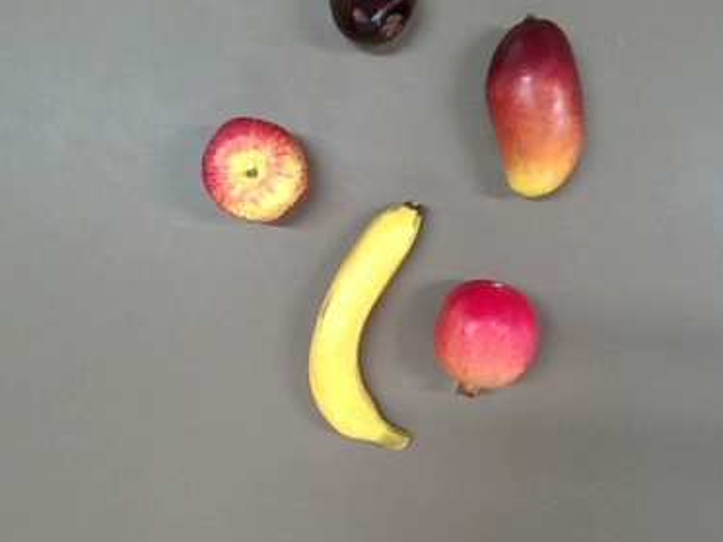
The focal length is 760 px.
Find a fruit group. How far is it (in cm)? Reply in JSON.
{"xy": [533, 92], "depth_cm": 51.5}
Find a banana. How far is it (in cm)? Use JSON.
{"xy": [366, 272], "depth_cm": 55.3}
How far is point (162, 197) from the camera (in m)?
0.579
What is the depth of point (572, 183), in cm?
58.0
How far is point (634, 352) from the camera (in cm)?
60.1
